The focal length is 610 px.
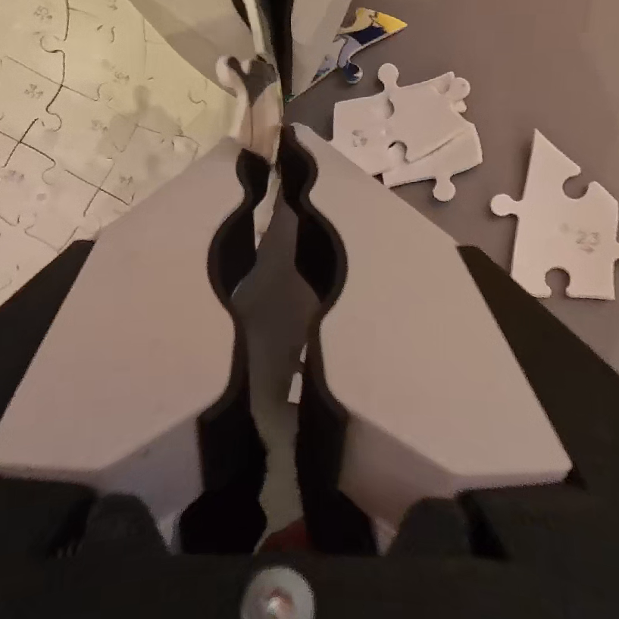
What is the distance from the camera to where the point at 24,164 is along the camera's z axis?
0.565ft

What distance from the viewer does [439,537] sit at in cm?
6.4

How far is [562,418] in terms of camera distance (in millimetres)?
75

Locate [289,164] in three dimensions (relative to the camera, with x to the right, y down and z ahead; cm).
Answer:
(-0.5, -3.1, 12.1)

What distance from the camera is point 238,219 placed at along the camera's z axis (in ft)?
0.326

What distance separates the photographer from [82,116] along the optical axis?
0.560 feet

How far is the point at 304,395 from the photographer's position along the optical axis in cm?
8.2

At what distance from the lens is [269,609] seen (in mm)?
59

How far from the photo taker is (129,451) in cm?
6.9

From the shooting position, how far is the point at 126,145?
6.79 inches
